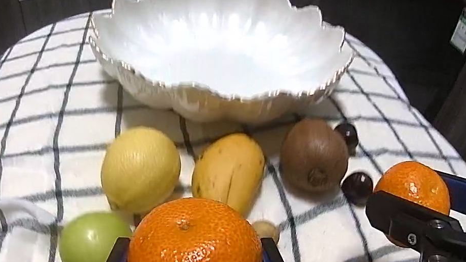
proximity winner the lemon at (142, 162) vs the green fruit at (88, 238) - The green fruit.
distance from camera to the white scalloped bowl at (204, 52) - 38.0 cm.
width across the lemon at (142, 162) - 5.2 cm.
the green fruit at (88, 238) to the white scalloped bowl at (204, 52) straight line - 29.1 cm.
